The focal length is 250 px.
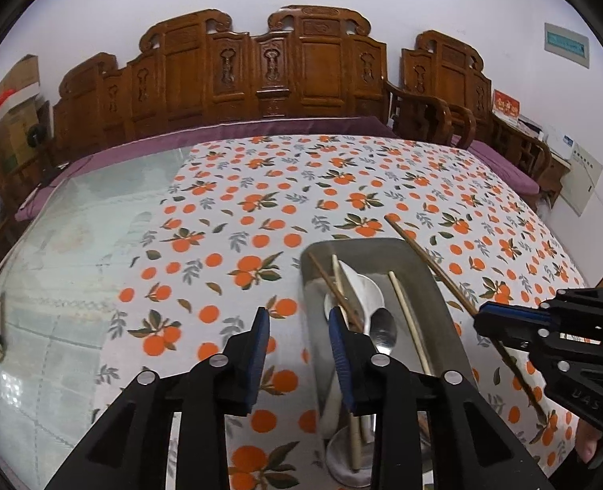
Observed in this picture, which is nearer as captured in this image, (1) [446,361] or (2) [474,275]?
(1) [446,361]

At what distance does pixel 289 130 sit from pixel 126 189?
711 mm

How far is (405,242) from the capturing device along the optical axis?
0.234 metres

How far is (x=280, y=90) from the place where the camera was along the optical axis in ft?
3.396

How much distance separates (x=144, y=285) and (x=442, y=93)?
1.607m

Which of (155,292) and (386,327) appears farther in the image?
(155,292)

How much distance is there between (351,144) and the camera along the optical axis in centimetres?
56.0

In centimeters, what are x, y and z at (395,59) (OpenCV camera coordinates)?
(52.0, -103.3, 99.9)

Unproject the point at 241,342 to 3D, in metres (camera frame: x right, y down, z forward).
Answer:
(-0.024, 0.040, 0.092)

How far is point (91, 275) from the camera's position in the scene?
25.8 centimetres

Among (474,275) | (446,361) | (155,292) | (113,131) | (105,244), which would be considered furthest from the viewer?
(113,131)

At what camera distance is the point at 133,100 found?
932 millimetres

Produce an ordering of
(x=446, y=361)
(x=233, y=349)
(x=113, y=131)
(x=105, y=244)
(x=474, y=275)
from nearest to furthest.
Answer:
(x=233, y=349) < (x=446, y=361) < (x=474, y=275) < (x=105, y=244) < (x=113, y=131)

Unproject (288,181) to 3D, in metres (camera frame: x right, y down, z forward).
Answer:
(-0.022, -0.109, 0.414)

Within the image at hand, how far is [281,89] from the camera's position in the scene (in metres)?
1.032

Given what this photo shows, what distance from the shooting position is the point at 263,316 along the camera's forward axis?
0.112m

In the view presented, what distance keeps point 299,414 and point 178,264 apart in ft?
0.722

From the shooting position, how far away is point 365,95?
3.510 ft

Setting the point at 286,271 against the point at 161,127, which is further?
the point at 161,127

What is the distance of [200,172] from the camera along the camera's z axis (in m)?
0.446

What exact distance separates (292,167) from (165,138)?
88.6cm

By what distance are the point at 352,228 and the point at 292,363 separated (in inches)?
7.69

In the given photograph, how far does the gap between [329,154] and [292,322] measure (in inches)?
15.44
